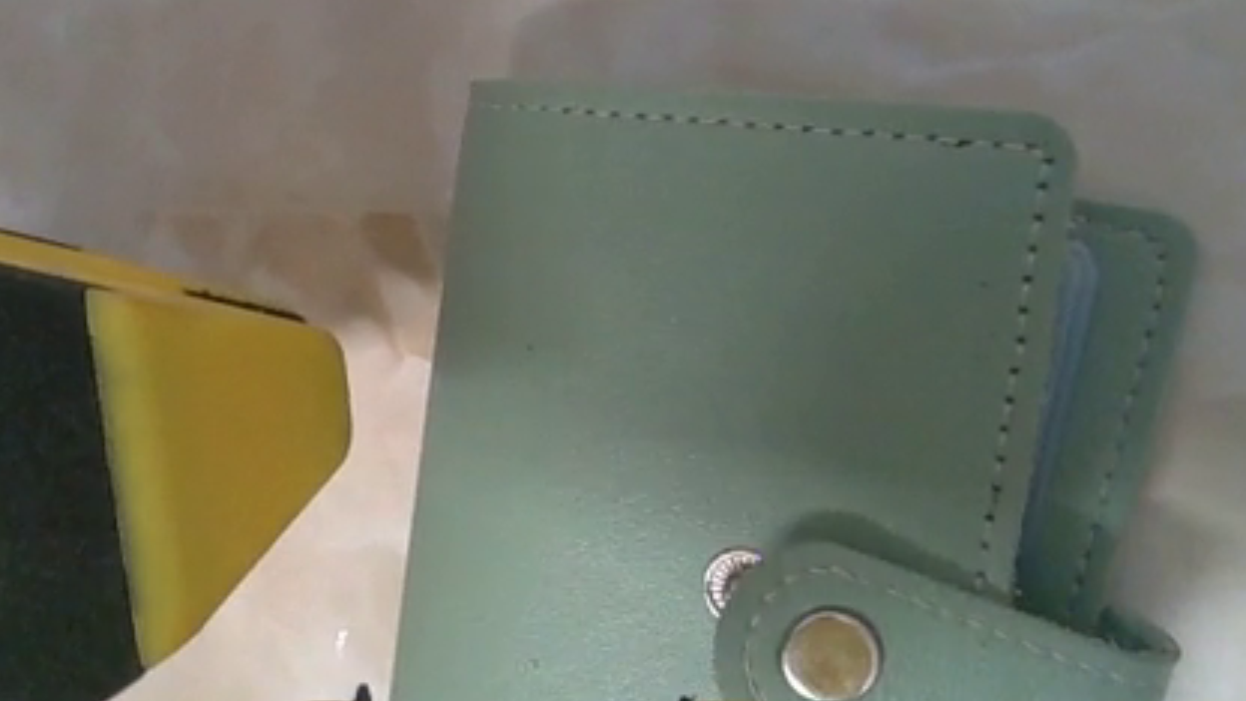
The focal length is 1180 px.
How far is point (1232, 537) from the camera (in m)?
0.121
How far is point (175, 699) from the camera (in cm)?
19.4
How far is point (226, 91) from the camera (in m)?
0.179
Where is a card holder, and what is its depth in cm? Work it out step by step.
Location: (729, 486)
Endpoints: (412, 531), (1103, 575)
Size in the image = sqrt((1103 - 412)^2 + (575 - 531)^2) = 692 px
Actual size ≈ 7.9 cm
Depth = focal length * actual size / size in the image = 1180 * 7.9 / 692 = 13.5 cm
